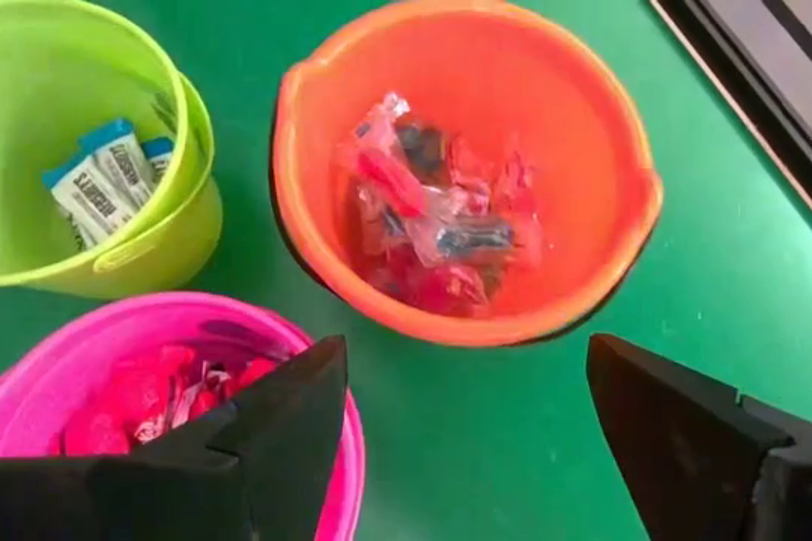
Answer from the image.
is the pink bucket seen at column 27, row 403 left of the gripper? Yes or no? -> Yes
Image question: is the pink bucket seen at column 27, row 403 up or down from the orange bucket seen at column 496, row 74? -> down
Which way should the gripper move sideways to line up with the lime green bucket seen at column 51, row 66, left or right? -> left
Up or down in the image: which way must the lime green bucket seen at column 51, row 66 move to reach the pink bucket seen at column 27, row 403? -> down
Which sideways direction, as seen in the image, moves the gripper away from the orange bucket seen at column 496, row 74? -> left
